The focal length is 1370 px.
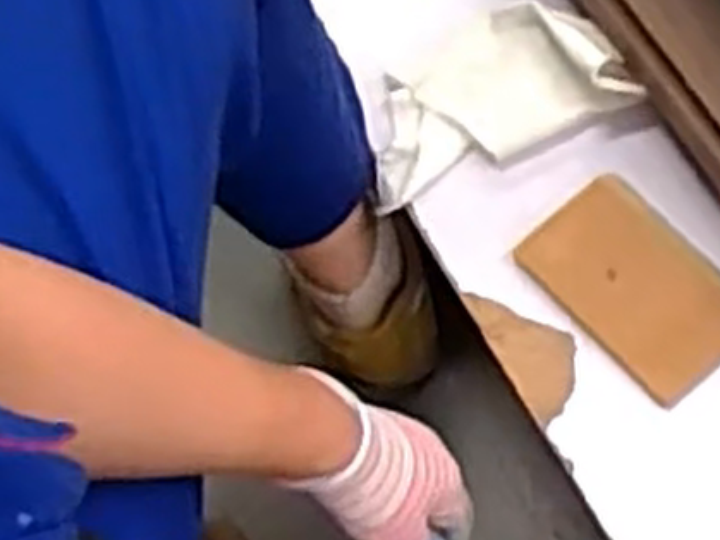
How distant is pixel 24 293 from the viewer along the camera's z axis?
19.86 inches

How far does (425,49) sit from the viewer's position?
33.95 inches

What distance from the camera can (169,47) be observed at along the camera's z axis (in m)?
0.65

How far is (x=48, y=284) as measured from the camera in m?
0.51

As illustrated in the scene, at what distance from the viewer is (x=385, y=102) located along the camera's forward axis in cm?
85.2

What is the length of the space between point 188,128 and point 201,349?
13.2 centimetres

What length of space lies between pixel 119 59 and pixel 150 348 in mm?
158

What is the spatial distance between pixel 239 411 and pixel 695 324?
0.28 m

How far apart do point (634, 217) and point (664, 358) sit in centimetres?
8.6

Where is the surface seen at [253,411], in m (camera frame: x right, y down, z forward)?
(-0.041, 0.058, 0.576)

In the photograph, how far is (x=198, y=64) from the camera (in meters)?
0.66

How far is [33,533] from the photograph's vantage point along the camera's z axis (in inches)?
13.56

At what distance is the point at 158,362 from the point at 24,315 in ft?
0.19

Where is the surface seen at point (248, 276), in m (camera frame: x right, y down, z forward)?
(-0.076, 0.005, 1.012)

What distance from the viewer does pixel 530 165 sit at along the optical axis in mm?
804

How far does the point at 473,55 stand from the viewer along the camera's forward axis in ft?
2.76

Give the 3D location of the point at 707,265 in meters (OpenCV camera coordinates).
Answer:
(0.191, -0.002, 0.742)
